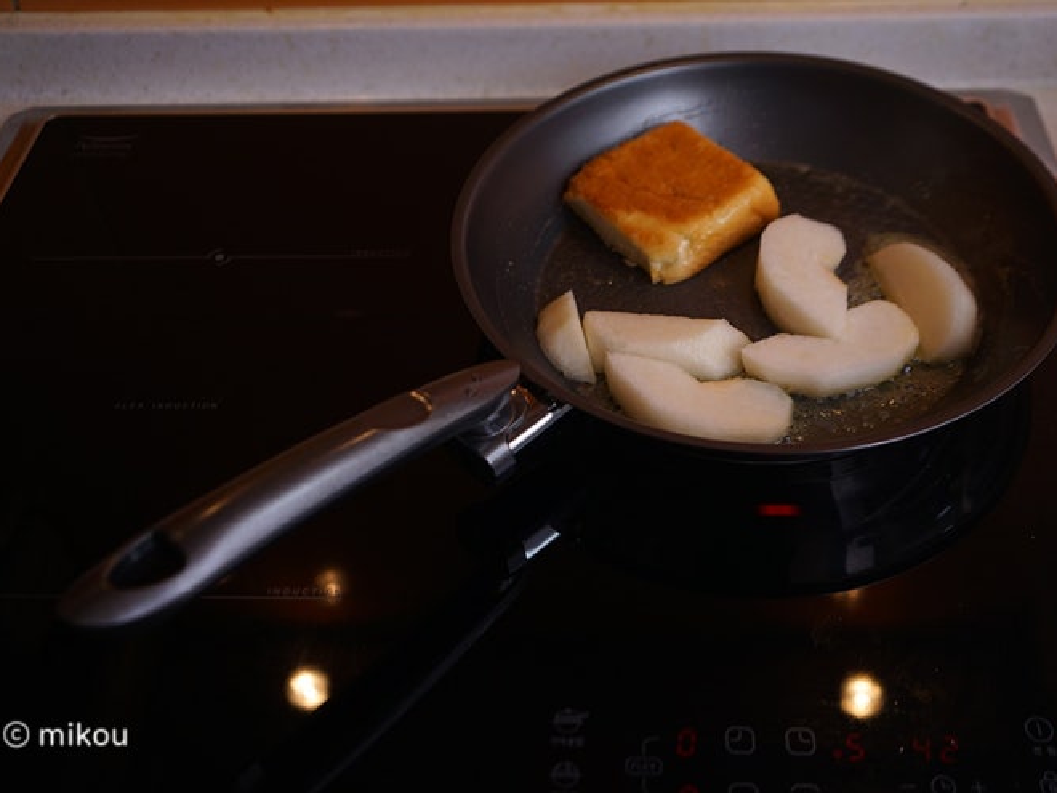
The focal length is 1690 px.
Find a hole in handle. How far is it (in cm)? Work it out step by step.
Position in the image: (148, 563)
Edges: (108, 582), (180, 548)
Size in the image = √((180 − 108)² + (582 − 548)²) = 80 px
True size ≈ 2.6 cm
Depth = focal length × true size ÷ size in the image = 1690 × 2.6 ÷ 80 = 54.9 cm
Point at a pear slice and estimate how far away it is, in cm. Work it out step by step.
Position in the image: (697, 401)
Edges: (607, 378), (788, 423)
Size in the image = √((788 − 607)² + (423 − 378)²) = 187 px
True size ≈ 7.7 cm
Depth = focal length × true size ÷ size in the image = 1690 × 7.7 ÷ 187 = 69.6 cm
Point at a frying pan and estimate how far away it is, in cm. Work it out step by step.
Position in the image: (542, 253)
Edges: (61, 606), (1022, 149)
Size in the image = √((1022 − 61)² + (606 − 149)²) = 1064 px
True size ≈ 48.5 cm
Depth = focal length × true size ÷ size in the image = 1690 × 48.5 ÷ 1064 = 77.0 cm
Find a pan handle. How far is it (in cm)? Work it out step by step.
Position in the image: (277, 499)
Edges: (63, 617), (514, 364)
Size in the image = √((514 − 63)² + (617 − 364)²) = 517 px
True size ≈ 17.2 cm
Depth = focal length × true size ÷ size in the image = 1690 × 17.2 ÷ 517 = 56.2 cm
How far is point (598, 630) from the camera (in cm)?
63.0
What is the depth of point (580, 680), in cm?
61.4
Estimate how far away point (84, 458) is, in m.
0.690
